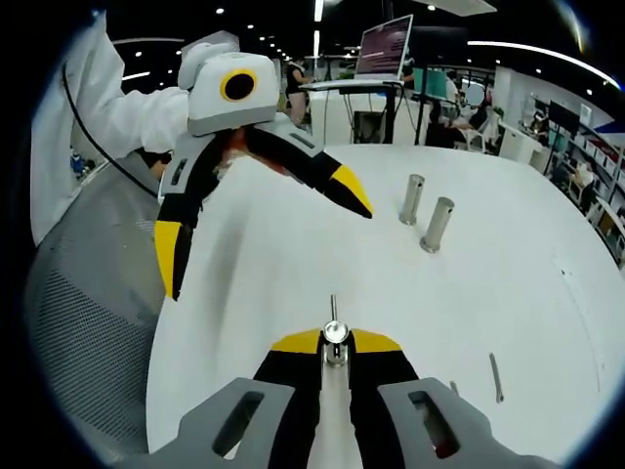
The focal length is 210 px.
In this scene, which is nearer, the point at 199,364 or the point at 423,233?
the point at 199,364

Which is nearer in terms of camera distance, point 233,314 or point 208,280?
point 233,314

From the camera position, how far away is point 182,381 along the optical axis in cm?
11.8

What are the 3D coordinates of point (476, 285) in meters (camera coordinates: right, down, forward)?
(0.167, 0.052, 0.182)

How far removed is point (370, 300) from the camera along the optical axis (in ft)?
0.600

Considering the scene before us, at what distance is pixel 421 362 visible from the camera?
0.135m

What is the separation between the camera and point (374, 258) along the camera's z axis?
0.219m

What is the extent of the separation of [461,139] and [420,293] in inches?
93.85

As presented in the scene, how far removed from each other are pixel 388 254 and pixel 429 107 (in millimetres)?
2088

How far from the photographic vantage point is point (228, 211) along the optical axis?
297 mm

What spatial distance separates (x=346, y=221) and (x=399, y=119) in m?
1.886

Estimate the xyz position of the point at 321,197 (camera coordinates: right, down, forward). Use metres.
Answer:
(-0.006, -0.063, 0.309)

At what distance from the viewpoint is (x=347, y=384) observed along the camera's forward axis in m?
0.129

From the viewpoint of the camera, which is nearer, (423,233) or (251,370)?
(251,370)

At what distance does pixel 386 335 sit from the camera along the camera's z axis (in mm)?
156

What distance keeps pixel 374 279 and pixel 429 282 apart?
59 mm

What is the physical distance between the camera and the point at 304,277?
0.672ft
